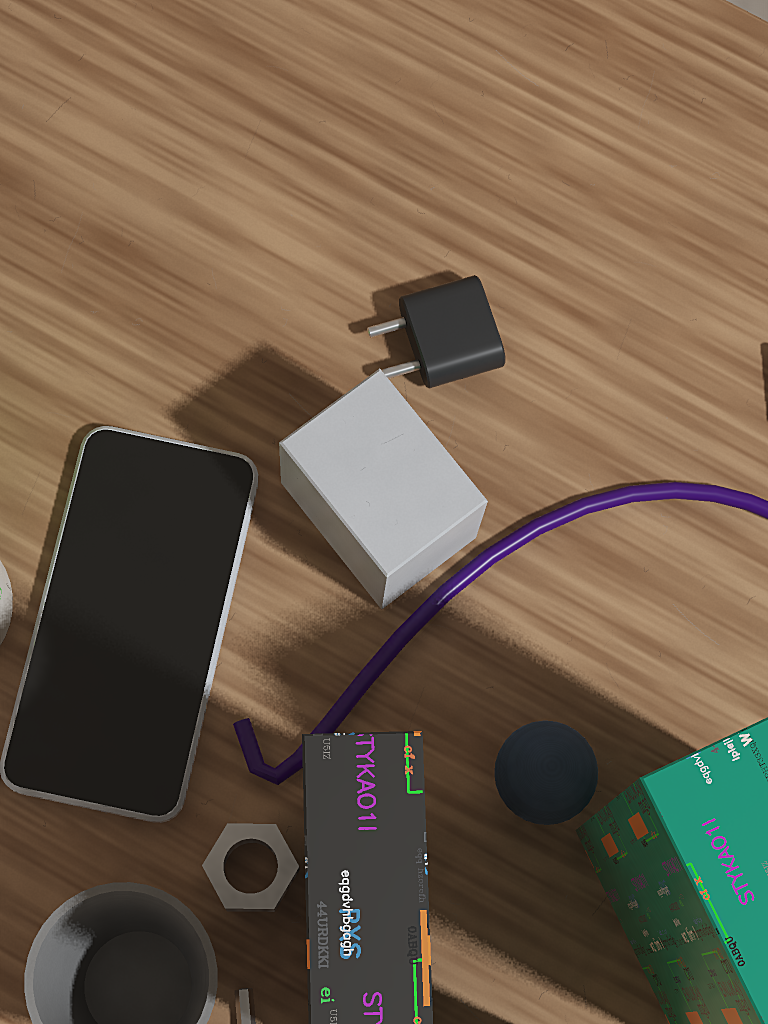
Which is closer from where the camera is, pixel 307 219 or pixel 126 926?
pixel 126 926

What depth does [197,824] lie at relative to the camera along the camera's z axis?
82.7 cm

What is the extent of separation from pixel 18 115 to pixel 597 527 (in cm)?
30.0

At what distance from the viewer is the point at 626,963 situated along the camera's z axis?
820 millimetres

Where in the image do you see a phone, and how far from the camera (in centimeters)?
[130,625], 83.7 centimeters

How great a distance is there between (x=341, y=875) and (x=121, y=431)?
0.27m

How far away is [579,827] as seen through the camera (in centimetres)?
81.9

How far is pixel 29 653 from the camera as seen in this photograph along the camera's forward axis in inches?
32.84

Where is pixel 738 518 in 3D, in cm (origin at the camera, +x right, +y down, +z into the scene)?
(14.5, 0.3, 86.5)

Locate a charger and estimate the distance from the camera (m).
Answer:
(447,333), 0.861 m

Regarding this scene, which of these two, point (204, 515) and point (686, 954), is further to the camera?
point (204, 515)

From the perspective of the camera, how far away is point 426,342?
0.86 meters

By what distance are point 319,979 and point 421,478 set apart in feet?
0.74

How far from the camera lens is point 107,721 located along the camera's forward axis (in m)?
0.83

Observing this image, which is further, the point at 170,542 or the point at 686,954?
the point at 170,542

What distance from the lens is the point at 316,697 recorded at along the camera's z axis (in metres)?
0.84

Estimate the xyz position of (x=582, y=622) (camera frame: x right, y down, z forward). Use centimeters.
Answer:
(8.0, 4.4, 85.2)

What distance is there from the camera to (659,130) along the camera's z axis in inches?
35.67

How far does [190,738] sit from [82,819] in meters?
0.05
